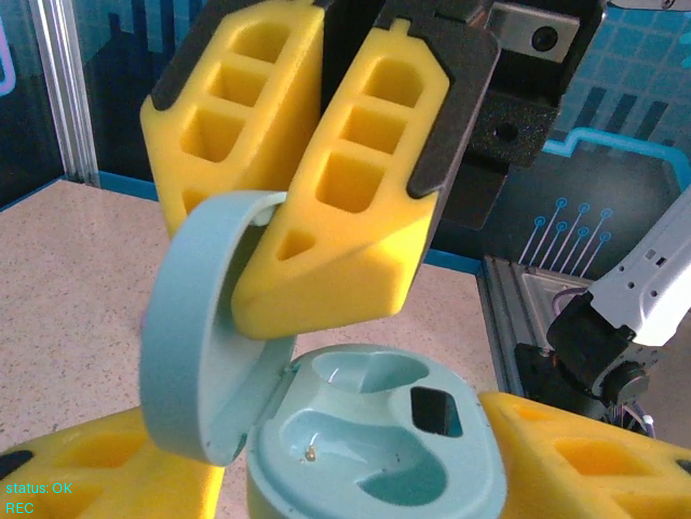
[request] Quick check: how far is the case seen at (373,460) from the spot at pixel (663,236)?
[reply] 15.0 in
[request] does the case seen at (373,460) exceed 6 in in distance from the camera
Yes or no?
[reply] no
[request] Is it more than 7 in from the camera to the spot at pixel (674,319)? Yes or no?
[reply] yes
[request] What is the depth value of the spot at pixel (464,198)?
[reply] 5.2 in
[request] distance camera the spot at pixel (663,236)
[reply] 13.4 in
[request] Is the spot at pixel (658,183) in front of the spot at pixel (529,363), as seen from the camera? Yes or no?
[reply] no
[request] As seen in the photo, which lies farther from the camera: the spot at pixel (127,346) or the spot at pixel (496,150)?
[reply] the spot at pixel (127,346)
